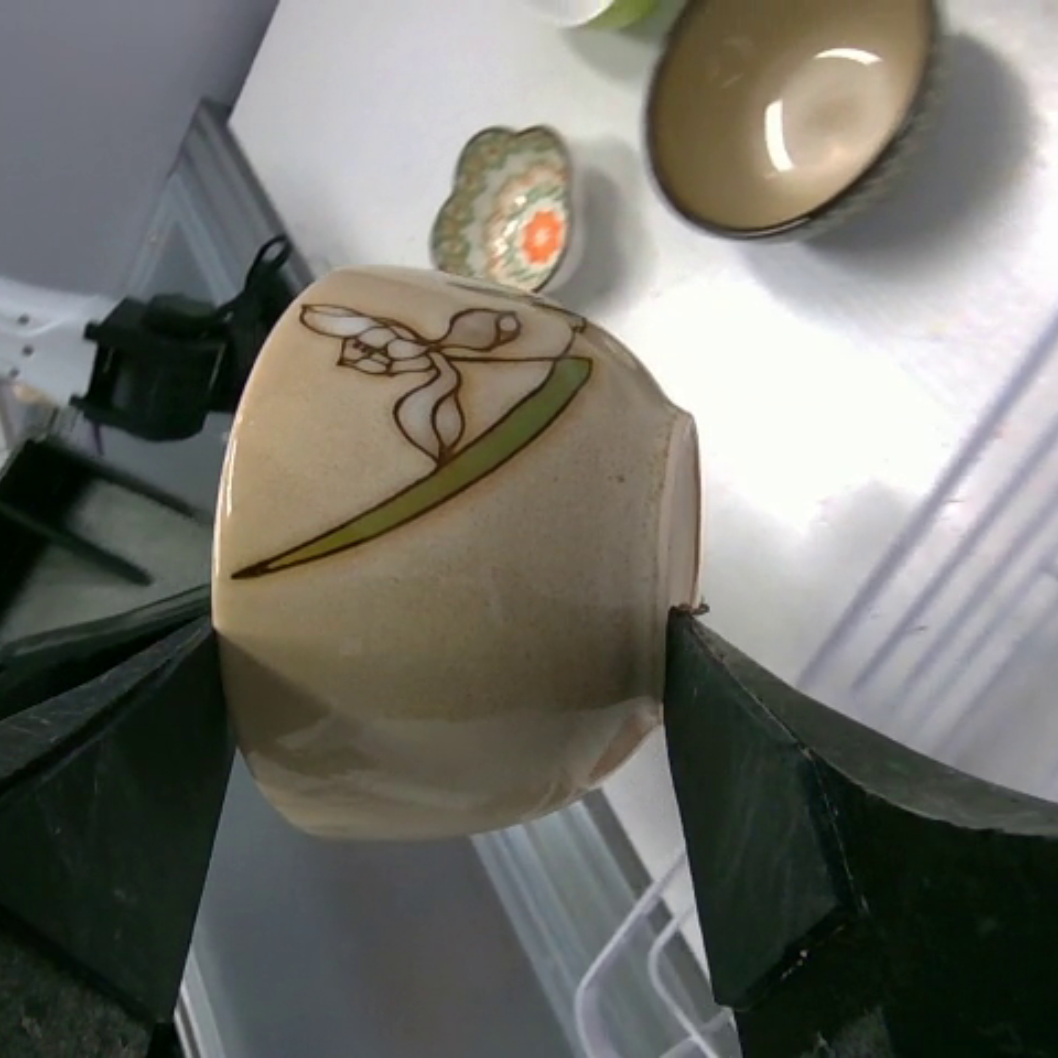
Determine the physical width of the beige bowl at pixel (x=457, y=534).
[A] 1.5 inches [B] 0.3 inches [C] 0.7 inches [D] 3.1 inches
D
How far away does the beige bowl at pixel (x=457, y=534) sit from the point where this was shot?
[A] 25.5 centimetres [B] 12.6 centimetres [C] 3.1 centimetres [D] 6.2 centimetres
B
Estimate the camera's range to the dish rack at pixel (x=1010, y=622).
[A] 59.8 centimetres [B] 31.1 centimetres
B
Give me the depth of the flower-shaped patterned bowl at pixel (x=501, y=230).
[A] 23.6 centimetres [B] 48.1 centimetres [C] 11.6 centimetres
B
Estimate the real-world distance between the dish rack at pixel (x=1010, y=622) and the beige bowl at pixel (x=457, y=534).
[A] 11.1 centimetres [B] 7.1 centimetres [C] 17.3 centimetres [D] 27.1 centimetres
D
